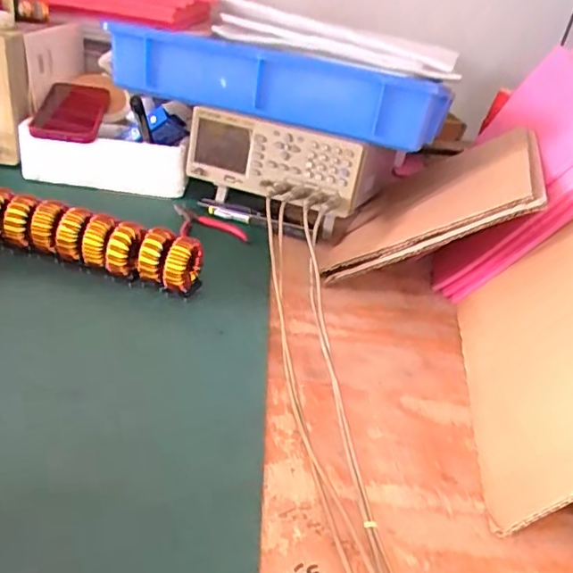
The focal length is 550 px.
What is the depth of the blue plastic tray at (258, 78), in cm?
65.1
